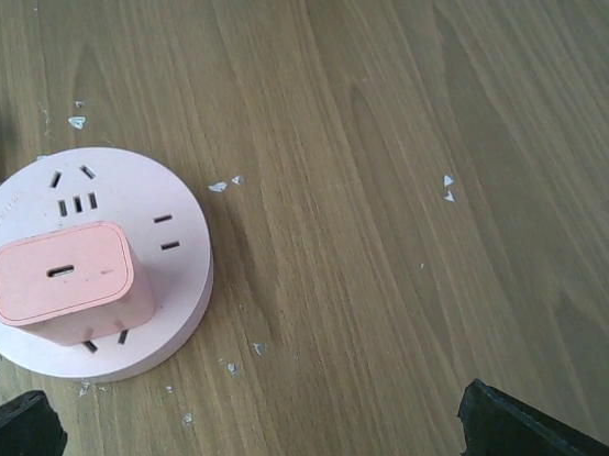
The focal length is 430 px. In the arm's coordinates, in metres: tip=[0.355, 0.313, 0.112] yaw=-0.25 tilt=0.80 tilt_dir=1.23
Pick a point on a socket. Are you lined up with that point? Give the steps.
Socket: at (79, 187)
Going straight down, the gripper lands at: (241, 414)
Error right in the image ~ -0.071 m
Error up in the image ~ 0.093 m
Image right, in the arm's axes = (cos(yaw), sin(yaw)) = (cos(-0.25), sin(-0.25)) = (0.969, -0.247)
Image up, in the arm's axes = (-sin(yaw), cos(yaw)) = (0.247, 0.969)
Move = error right * image right + error up * image up = -0.071 * (0.969, -0.247) + 0.093 * (0.247, 0.969) = (-0.046, 0.108) m
Target = tip + move = (0.355, 0.313) + (-0.046, 0.108) = (0.309, 0.421) m
Length of the move = sqrt((-0.046)**2 + 0.108**2) = 0.117 m
Lined up (within 0.02 m)? 0.117 >= 0.02, so no
